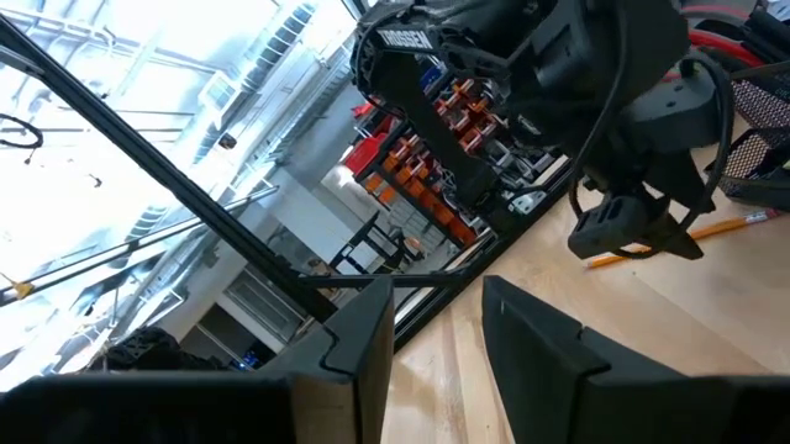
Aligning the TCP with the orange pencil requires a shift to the right.
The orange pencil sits 12.4 inches from the camera.
